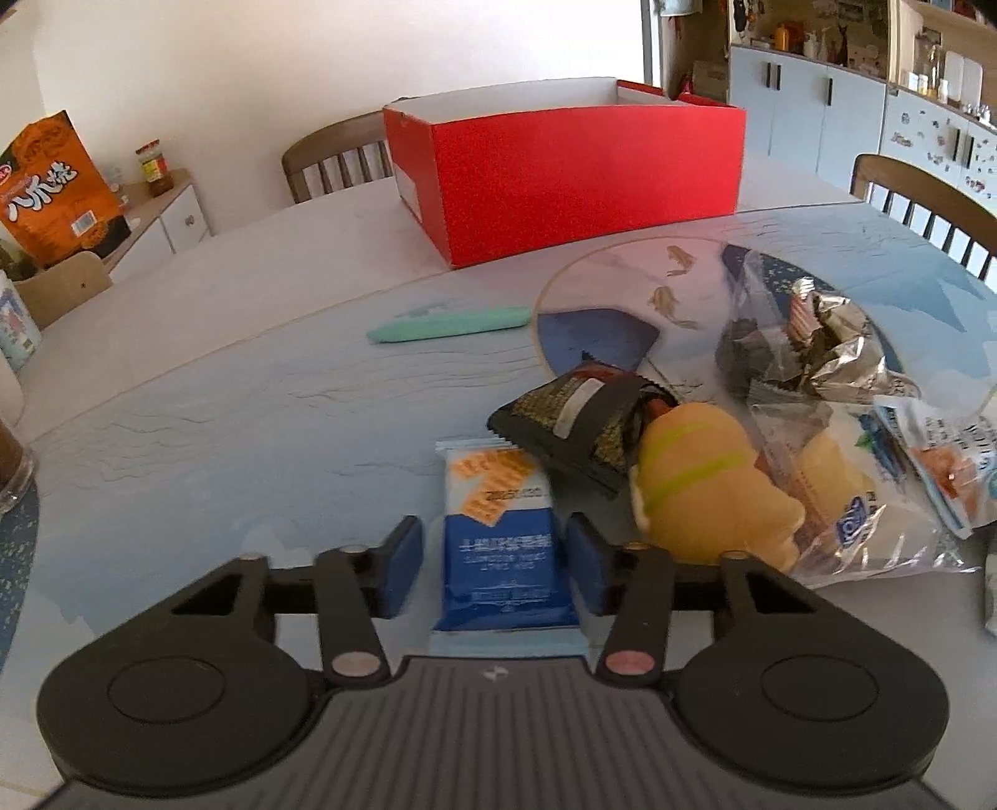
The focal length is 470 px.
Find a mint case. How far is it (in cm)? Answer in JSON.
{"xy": [449, 324], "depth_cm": 27.1}
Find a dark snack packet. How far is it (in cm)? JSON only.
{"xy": [580, 430], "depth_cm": 16.2}
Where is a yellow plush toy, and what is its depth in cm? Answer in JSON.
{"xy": [705, 480], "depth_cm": 12.6}
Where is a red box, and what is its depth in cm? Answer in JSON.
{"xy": [580, 181], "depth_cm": 30.1}
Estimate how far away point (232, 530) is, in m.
0.182
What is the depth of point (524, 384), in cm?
23.0
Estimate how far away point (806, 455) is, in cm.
14.4
